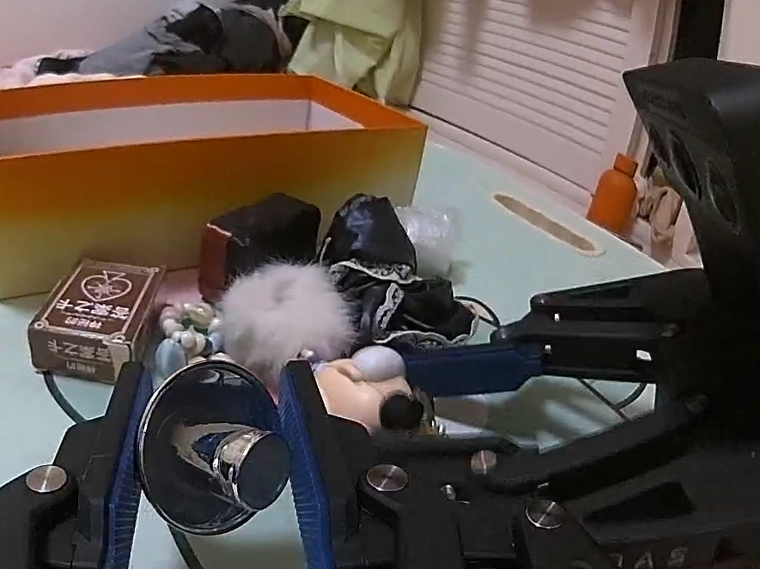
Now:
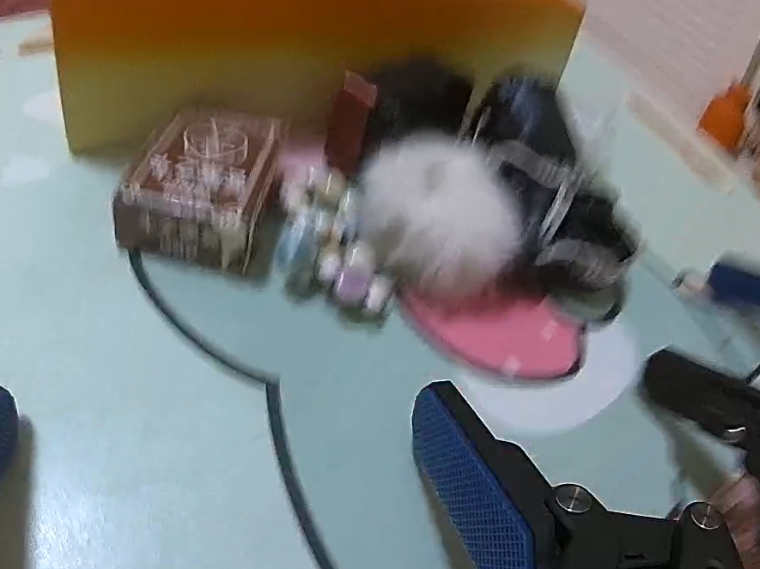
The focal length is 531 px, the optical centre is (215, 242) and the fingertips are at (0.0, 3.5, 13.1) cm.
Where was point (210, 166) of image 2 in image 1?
[101, 305]
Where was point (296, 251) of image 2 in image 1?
[168, 360]
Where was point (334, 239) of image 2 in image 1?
[197, 349]
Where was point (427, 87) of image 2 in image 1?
[277, 221]
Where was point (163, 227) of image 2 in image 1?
[67, 349]
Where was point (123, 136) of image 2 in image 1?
[35, 287]
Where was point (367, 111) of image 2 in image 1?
[225, 250]
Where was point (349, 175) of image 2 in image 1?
[212, 300]
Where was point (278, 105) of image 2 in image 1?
[163, 245]
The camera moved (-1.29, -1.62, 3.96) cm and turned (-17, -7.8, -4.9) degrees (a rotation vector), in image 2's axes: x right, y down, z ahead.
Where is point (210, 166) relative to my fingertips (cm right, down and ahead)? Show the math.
In image 1: (101, 305)
Lens distortion: too large to triangulate
Estimated depth: about 15.0 cm
Right of the camera = (x - centre x) * depth / focal length = (210 - 215) * 15.0 / 531 = -0.1 cm
Down from the camera = (y - centre y) * depth / focal length = (166 - 242) * 15.0 / 531 = -2.1 cm
From the fingertips = (right, down, depth) - fingertips = (-0.1, -2.1, 15.0) - (0.0, 3.5, 13.1) = (-0.1, -5.6, 1.9) cm
Between the fingers? no
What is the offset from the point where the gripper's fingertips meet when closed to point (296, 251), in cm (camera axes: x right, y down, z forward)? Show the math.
In image 1: (168, 360)
Lens distortion: small
Corrected for the turn = (168, 360) rotated by (17, 7.8, 4.9) degrees = (238, 199)
Disparity in x = 238 - 296 = -58 px
Pixels from centre = 238 - 215 = 23 px
Depth = (focal length * move right - pixels from centre * move ahead) / disparity = (531 * (-1.29) - 23 * 3.96) / (-58) = (-684.99 - 91.08) / (-58) = -776.07 / (-58) = 13.4 cm
Right of the camera = (x - centre x) * depth / focal length = (296 - 215) * 13.4 / 531 = 2.0 cm
Down from the camera = (y - centre y) * depth / focal length = (251 - 242) * 13.4 / 531 = 0.2 cm
From the fingertips = (right, down, depth) - fingertips = (2.0, 0.2, 13.4) - (0.0, 3.5, 13.1) = (2.0, -3.3, 0.3) cm
Between the fingers? no
